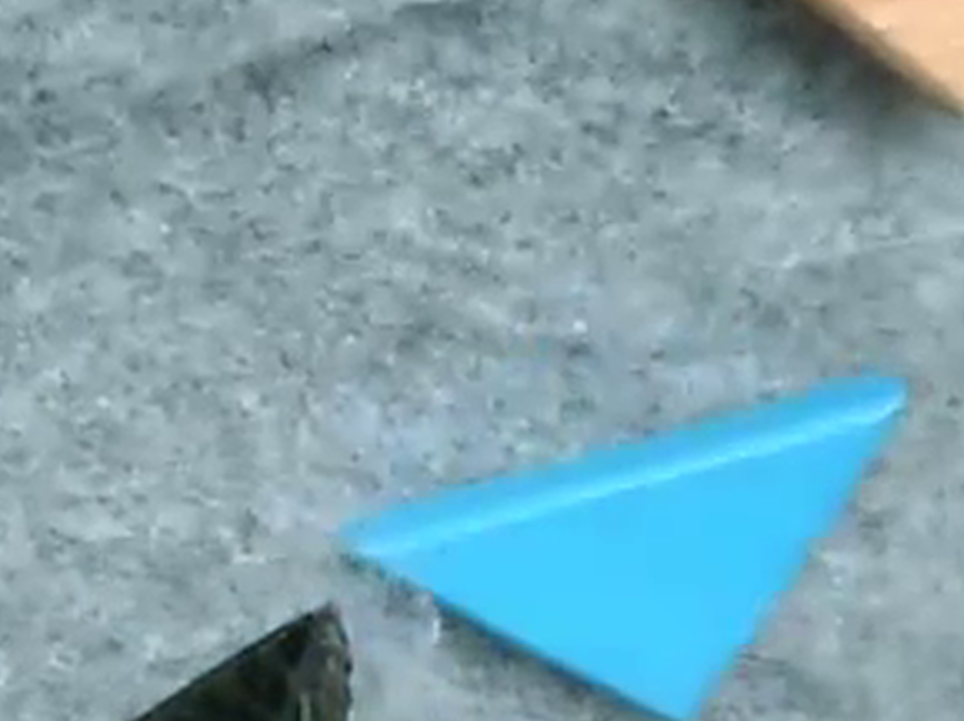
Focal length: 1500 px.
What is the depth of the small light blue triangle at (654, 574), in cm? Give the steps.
Real span ≈ 2.5 cm
Edges: (619, 445), (693, 712)
Span in pixels = √((693 − 619)² + (712 − 445)²) = 277 px
Depth = focal length × real span ÷ span in pixels = 1500 × 2.5 ÷ 277 = 13.5 cm
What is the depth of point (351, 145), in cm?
12.4
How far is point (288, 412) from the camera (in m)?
0.131
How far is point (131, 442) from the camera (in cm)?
13.3
